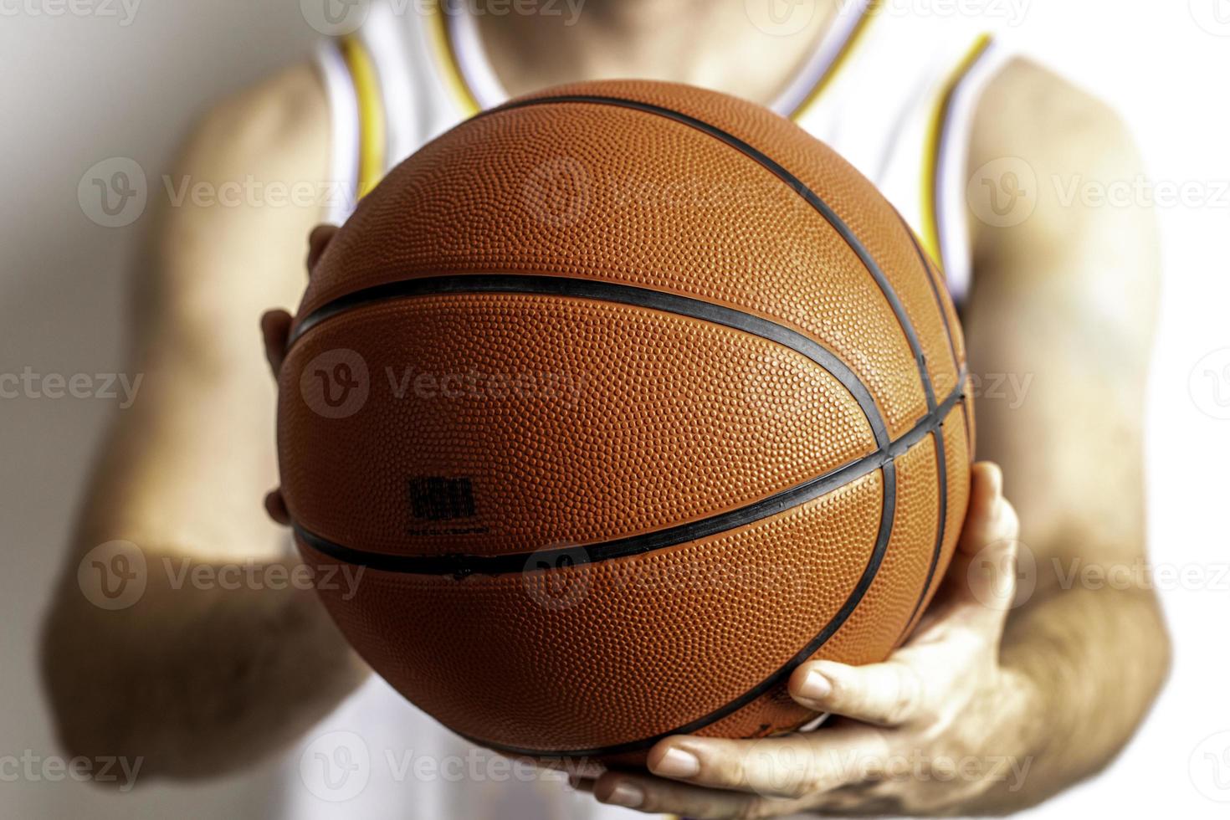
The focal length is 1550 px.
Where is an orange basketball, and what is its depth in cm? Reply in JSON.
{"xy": [622, 421], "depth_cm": 51.5}
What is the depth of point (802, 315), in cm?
53.1
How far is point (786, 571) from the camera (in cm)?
53.0
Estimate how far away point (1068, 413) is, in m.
0.77
